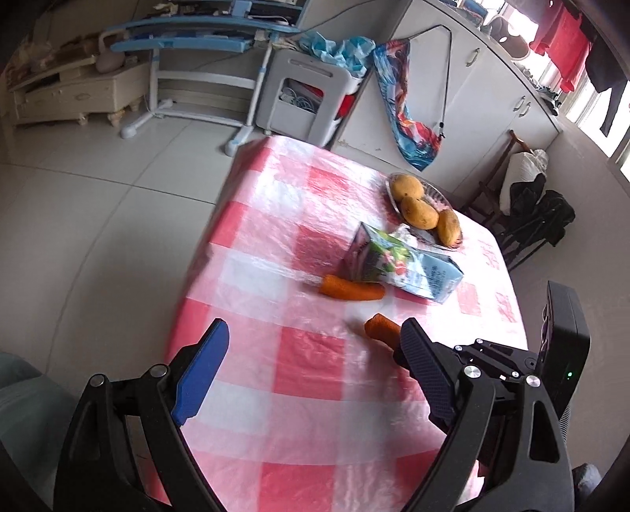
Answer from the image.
extra depth of pixel [127, 218] over pixel [132, 317] - 5.3 inches
pixel [132, 317] / pixel [380, 99] distance - 48.4 inches
depth to pixel [336, 71] - 29.7 inches
distance camera to pixel [271, 318] - 7.3 inches
pixel [380, 99] camera range - 35.5 inches
pixel [360, 356] or pixel [481, 253] in front - pixel [360, 356]
